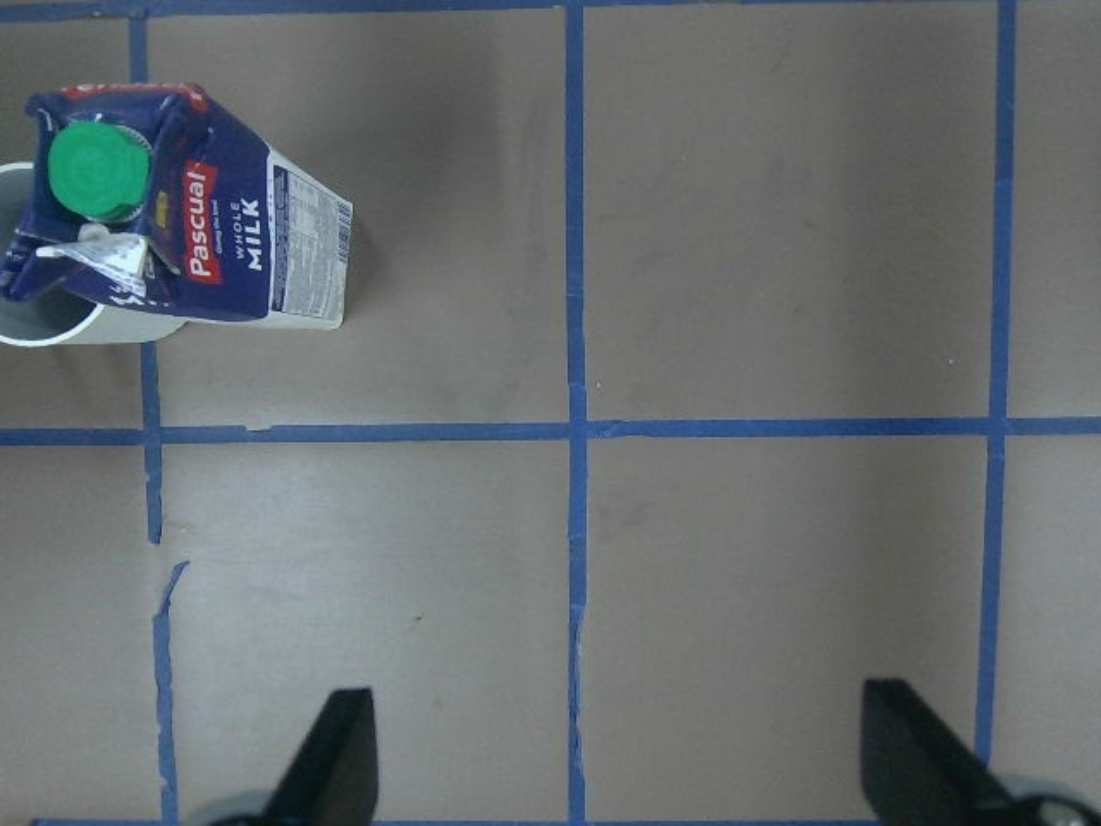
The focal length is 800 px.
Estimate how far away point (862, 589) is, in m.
0.46
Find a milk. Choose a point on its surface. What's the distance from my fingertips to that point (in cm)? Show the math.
Where the fingertips would meet: at (614, 706), depth ≈ 16.0 cm
Milk: at (190, 233), depth ≈ 28.1 cm
Ahead = object depth − fingertip depth = 28.1 − 16.0 = 12.1 cm
Right of the fingertips ≈ -14.2 cm
Down from the fingertips ≈ -12.2 cm
Distance = √(ahead² + right² + down²) = √(12.1² + (-14.2)² + (-12.2)²) = 22.3 cm
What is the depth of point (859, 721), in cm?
47.9
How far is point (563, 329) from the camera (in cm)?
45.1
